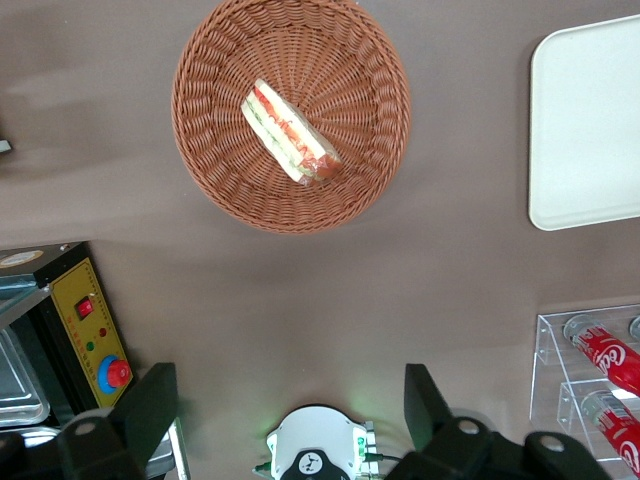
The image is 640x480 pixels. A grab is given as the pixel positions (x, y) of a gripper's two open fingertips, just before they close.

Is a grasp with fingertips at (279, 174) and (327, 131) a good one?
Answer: Yes

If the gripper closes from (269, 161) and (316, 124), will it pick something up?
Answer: Yes

